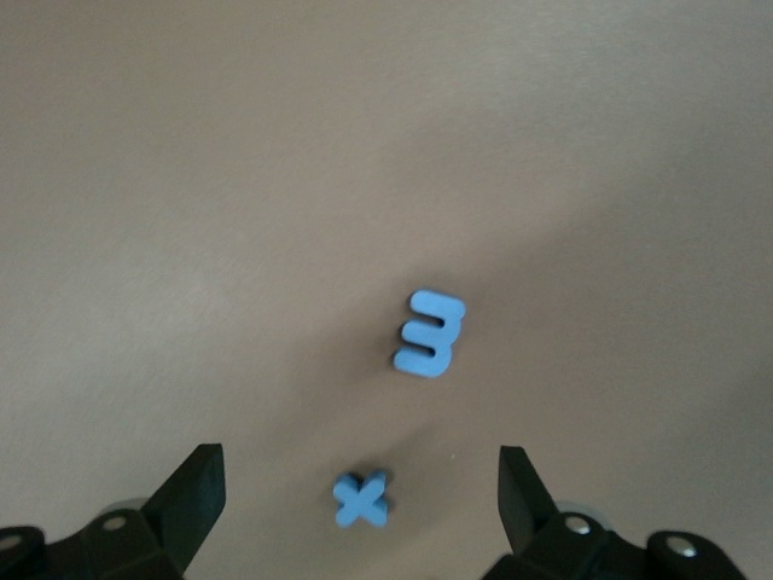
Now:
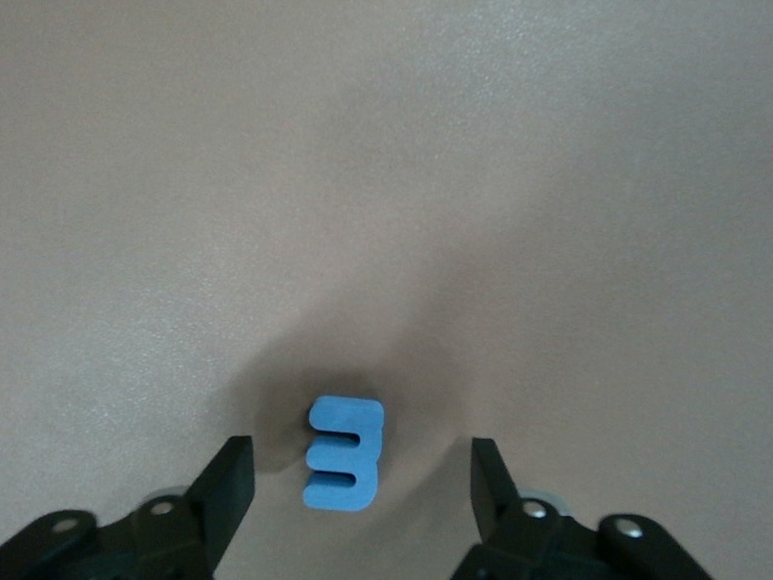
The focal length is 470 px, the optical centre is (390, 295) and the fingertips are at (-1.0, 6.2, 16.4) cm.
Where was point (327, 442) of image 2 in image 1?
[419, 322]
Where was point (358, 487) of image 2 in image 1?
[436, 359]
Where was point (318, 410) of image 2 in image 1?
[417, 297]
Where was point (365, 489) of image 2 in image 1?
[441, 361]
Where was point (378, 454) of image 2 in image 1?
[455, 337]
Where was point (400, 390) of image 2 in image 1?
[478, 296]
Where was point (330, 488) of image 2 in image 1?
[415, 357]
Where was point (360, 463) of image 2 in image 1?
[441, 341]
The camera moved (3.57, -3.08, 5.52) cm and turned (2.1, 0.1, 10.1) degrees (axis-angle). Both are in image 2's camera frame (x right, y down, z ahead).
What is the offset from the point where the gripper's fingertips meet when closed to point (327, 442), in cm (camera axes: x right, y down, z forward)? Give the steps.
Match in image 1: (419, 322)
Lens distortion: small
With the camera's turn undone = (419, 322) rotated by (-2.1, -0.1, -10.1) degrees = (424, 334)
Parallax in y = 334 - 442 = -108 px
Pixels from centre = 334 - 295 = 39 px
Depth = (focal length × move down - pixels from centre × move ahead) / parallax = (470 × (-3.08) - 39 × 5.52) / (-108) = (-1447.6 - 215.28) / (-108) = -1662.88 / (-108) = 15.4 cm
Right of the camera = (x - centre x) × depth / focal length = (327 - 390) × 15.4 / 470 = -2.1 cm
Down from the camera = (y - centre y) × depth / focal length = (442 - 295) × 15.4 / 470 = 4.8 cm
From the fingertips = (right, down, depth) - fingertips = (-2.1, 4.8, 15.4) - (-1.0, 6.2, 16.4) = (-1.1, -1.4, -1.0) cm
Between the fingers? maybe
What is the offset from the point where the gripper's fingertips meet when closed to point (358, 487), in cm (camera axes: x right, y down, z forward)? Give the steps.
Match in image 1: (436, 359)
Lens distortion: small
With the camera's turn undone = (436, 359) rotated by (-2.1, -0.1, -10.1) degrees = (448, 367)
Parallax in y = 367 - 487 = -120 px
Pixels from centre = 367 - 295 = 72 px
Depth = (focal length × move down - pixels from centre × move ahead) / parallax = (470 × (-3.08) - 72 × 5.52) / (-120) = (-1447.6 - 397.44) / (-120) = -1845.04 / (-120) = 15.4 cm
Right of the camera = (x - centre x) × depth / focal length = (358 - 390) × 15.4 / 470 = -1.0 cm
Down from the camera = (y - centre y) × depth / focal length = (487 - 295) × 15.4 / 470 = 6.3 cm
From the fingertips = (right, down, depth) - fingertips = (-1.0, 6.3, 15.4) - (-1.0, 6.2, 16.4) = (0.0, 0.1, -1.0) cm
Between the fingers? yes
